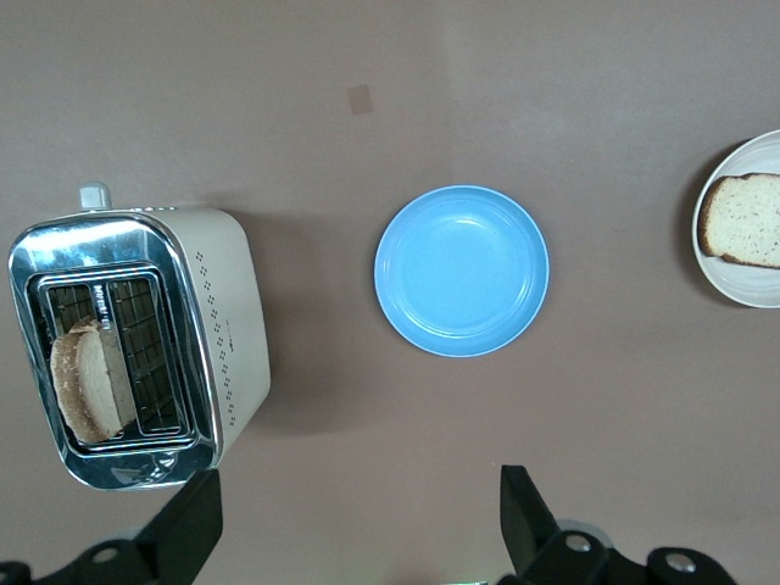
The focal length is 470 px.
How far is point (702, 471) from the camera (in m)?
0.606
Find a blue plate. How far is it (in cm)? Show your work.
Position in the image: (461, 268)
Edge pixels: (374, 271), (549, 271)
Apparent size = 549 - 374 = 175 px
Actual size: about 19.9 cm
Depth = focal length * actual size / apparent size = 470 * 19.9 / 175 = 53.4 cm
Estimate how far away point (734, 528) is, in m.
0.621
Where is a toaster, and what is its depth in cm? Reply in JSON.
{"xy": [163, 274], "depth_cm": 38.6}
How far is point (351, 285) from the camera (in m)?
0.568
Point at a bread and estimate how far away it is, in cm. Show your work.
Position in the image: (740, 206)
Edge pixels: (739, 177), (739, 263)
Apparent size = 263 - 177 = 86 px
Actual size: about 9.7 cm
Depth = focal length * actual size / apparent size = 470 * 9.7 / 86 = 53.0 cm
